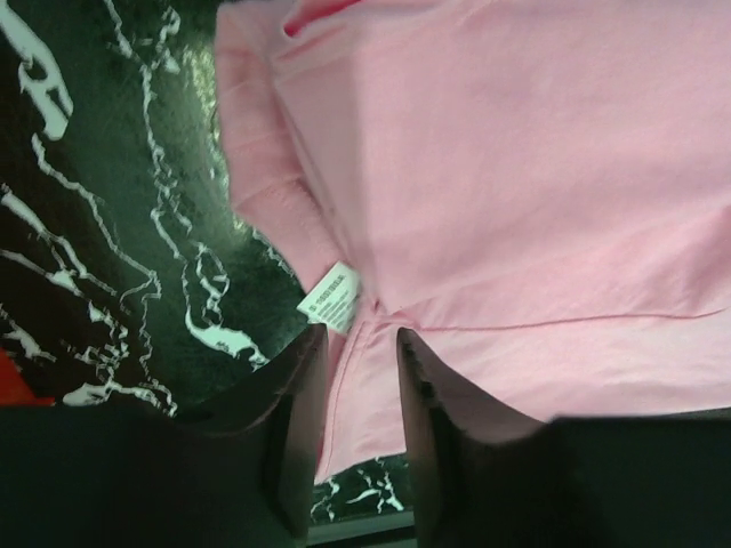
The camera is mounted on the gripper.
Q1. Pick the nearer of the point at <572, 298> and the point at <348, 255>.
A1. The point at <348, 255>.

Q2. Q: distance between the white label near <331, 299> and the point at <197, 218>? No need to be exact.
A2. 0.06 m.

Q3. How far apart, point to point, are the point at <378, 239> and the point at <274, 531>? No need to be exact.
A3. 0.11 m.

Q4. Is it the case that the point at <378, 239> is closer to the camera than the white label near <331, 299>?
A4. Yes.

